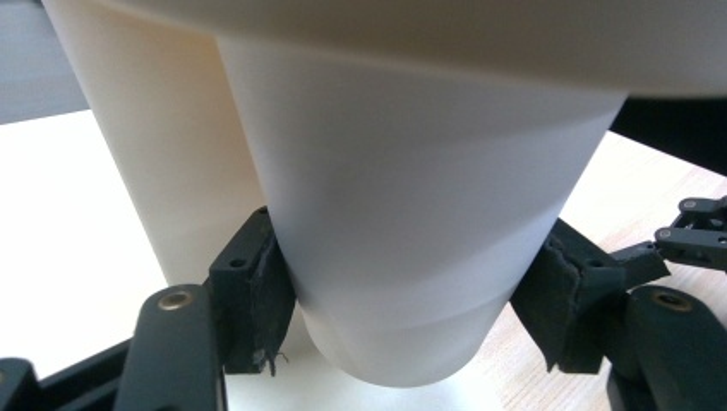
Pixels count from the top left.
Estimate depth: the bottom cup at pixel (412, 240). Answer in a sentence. Along the camera's viewing axis, the bottom cup at pixel (412, 240) is 5.8 cm out.
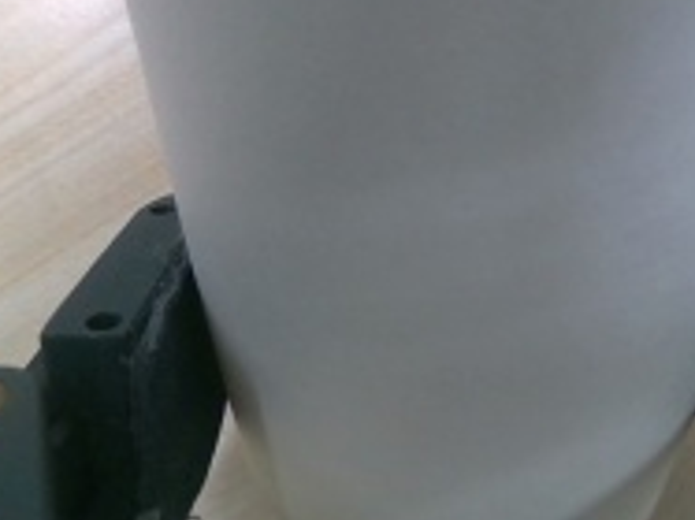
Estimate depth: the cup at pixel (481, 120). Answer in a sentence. Along the camera's viewing axis, the cup at pixel (481, 120) is 4.8 cm out.
